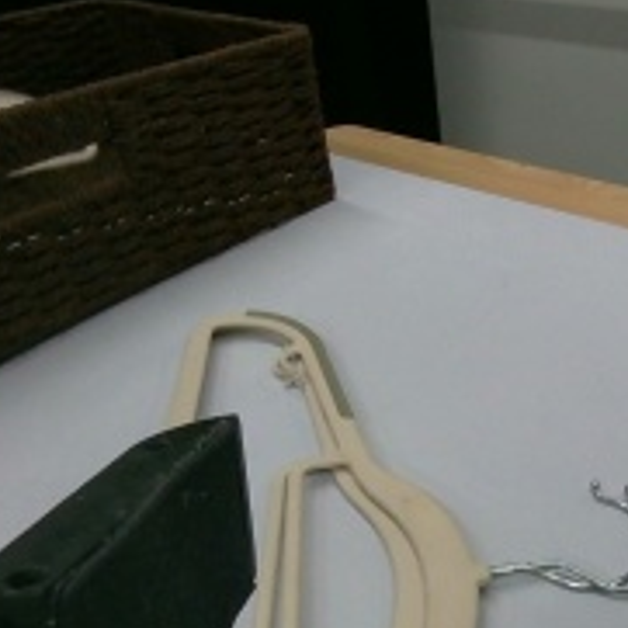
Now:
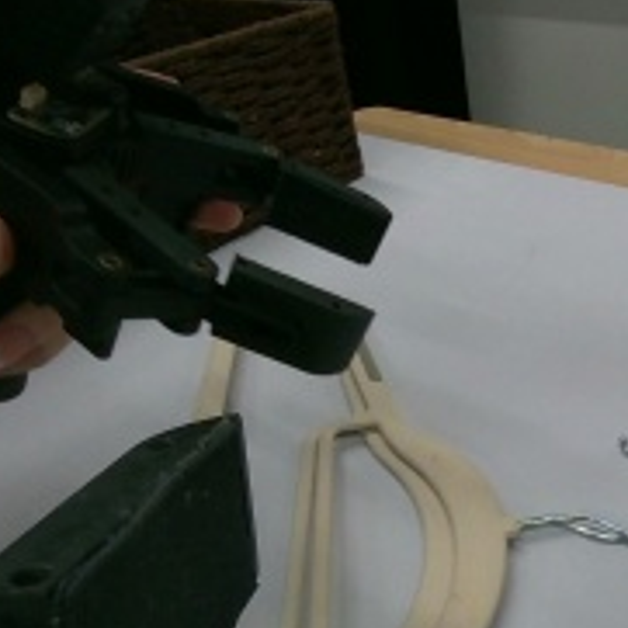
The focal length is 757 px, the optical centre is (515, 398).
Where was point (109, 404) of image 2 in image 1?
[69, 435]
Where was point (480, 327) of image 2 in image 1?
[452, 363]
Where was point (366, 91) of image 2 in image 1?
[336, 109]
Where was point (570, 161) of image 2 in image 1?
[543, 190]
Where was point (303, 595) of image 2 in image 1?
out of view
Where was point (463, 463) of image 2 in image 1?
[434, 505]
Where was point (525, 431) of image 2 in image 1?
[497, 473]
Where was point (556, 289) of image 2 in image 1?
[529, 325]
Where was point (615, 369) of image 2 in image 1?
[588, 410]
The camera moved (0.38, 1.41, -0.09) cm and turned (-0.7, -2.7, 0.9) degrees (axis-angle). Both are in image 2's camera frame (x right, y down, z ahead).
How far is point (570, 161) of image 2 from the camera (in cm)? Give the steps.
Match in image 1: (543, 190)
Lens distortion: small
Without the rotation = (543, 190) rotated by (0.7, 2.7, -0.9) degrees = (576, 179)
Shift in y = 179 - 161 = 18 px
Pixels from centre = 179 - 398 = -219 px
Depth = (focal length · move down - pixels from centre · move ahead) / shift = (757 · 1.41 - (-219) · (-0.09)) / 18 = (1067.37 - 19.71) / 18 = 1047.66 / 18 = 58.2 cm
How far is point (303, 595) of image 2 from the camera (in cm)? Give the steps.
Match in image 1: out of view, so can't triangulate
Depth ≈ 27.4 cm
